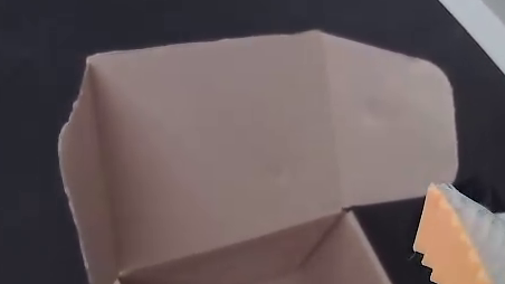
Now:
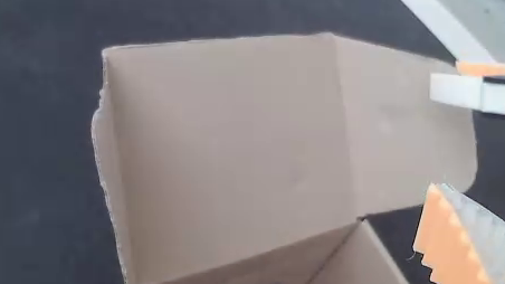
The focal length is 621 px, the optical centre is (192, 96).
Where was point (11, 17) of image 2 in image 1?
[0, 8]
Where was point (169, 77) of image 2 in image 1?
[134, 89]
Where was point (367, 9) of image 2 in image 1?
out of view
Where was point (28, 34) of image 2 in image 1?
[17, 24]
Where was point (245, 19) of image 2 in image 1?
out of view
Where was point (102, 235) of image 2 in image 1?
hidden
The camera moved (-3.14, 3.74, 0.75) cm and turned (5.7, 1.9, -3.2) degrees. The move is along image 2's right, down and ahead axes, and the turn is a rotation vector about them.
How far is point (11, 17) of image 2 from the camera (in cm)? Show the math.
Same point in image 1: (0, 8)
Lens distortion: too large to triangulate
Depth: about 59.3 cm
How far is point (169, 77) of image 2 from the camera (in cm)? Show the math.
Same point in image 1: (134, 89)
Lens distortion: small
Corrected for the turn = (134, 89) rotated by (-5.7, -1.9, 3.2) degrees = (112, 147)
Disparity in y = 147 - 77 = 70 px
Pixels from centre = 147 - 96 = 51 px
Depth = (focal length * move down - pixels from centre * move ahead) / disparity = (621 * 3.74 - 51 * 0.75) / 70 = (2322.54 - 38.25) / 70 = 2284.29 / 70 = 32.6 cm
